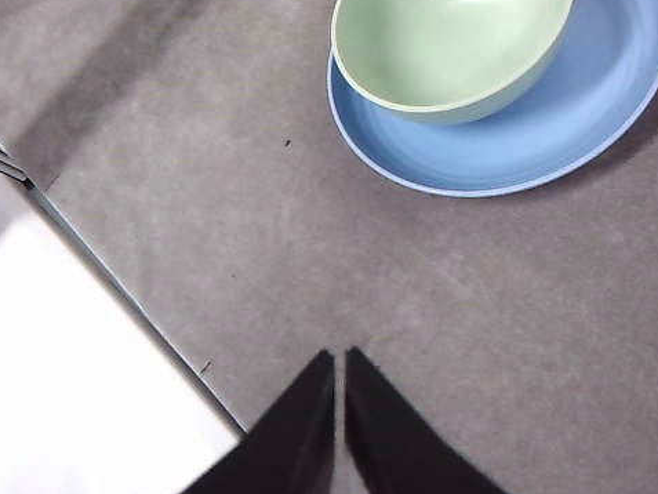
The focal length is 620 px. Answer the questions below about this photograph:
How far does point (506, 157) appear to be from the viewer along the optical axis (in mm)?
358

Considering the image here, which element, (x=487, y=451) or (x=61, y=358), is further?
(x=61, y=358)

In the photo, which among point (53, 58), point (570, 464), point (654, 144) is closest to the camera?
point (570, 464)

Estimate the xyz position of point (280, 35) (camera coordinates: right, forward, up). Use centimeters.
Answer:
(-3.6, 45.9, 15.8)

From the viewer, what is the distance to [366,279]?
1.215ft

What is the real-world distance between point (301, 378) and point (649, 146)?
0.960ft

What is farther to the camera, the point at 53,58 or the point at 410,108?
the point at 53,58

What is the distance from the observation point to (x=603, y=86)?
34.8 cm

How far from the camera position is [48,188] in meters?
0.50

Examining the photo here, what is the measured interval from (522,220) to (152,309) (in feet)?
0.81

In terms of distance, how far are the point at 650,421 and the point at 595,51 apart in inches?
8.10

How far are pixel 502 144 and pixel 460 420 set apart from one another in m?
0.16

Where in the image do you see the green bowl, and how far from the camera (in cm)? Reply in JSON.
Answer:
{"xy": [453, 8], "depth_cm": 40.1}

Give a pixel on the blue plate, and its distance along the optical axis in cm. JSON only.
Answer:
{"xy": [574, 98], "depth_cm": 35.4}

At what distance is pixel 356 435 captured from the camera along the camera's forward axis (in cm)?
10.1

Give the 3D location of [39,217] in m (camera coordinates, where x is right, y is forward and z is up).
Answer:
(-0.228, 0.495, 0.024)

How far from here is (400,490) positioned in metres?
0.08

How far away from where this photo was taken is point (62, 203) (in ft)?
1.61

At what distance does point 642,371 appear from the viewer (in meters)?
0.30

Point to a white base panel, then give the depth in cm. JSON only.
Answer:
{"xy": [35, 374], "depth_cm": 44.6}
